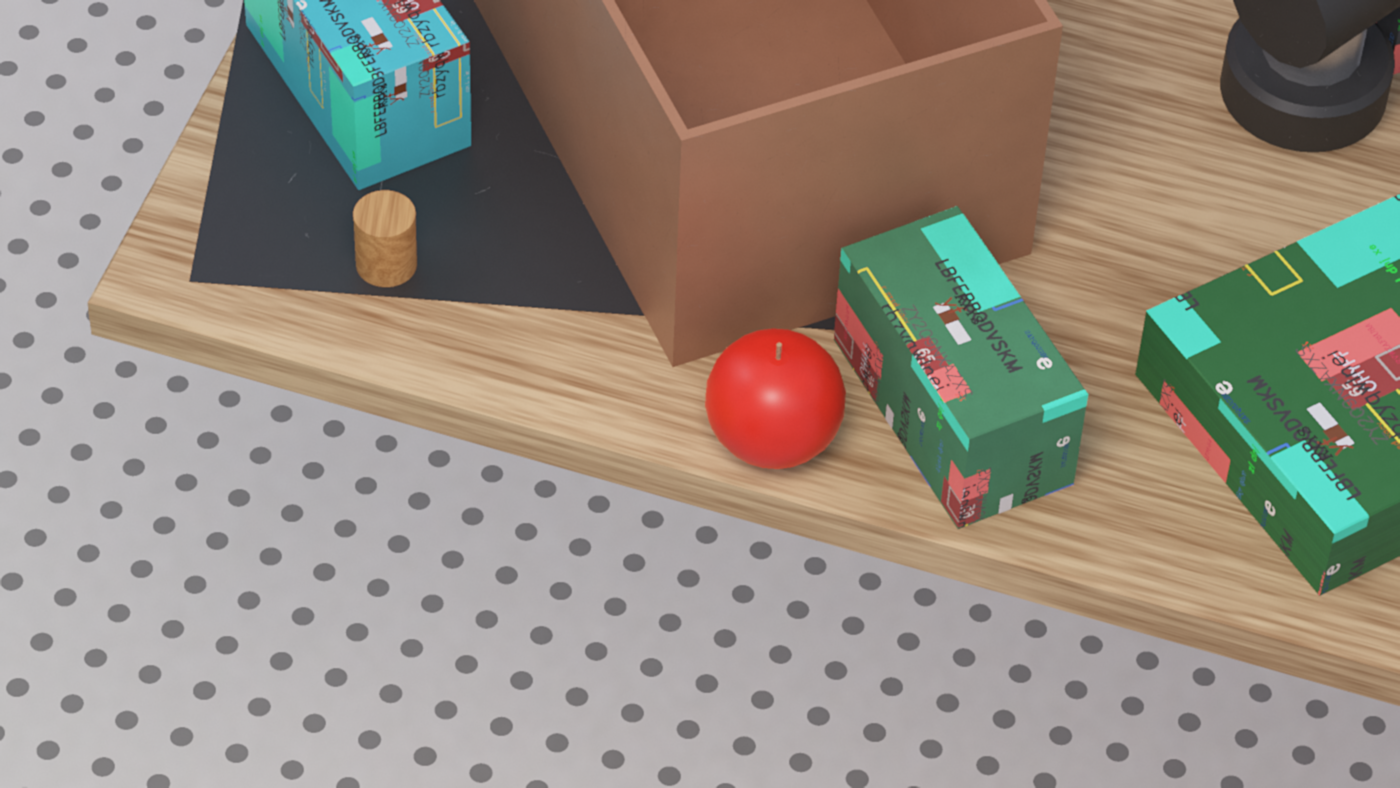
camera to the spot at pixel (1206,387) distance pls
Answer in meters. Tell me briefly. Roughly 2.11 metres.
How much distance separates the camera from the cylinder at (385,238)? Answer in meters. Tell me briefly. 2.17 metres from the camera.
Distance, the spot at pixel (270,350) to the spot at pixel (738,106)? Answer in meters. Tell me briefly. Roughly 0.29 metres.
Does the spot at pixel (1330,596) lie beyond 4.2 metres of the camera? no
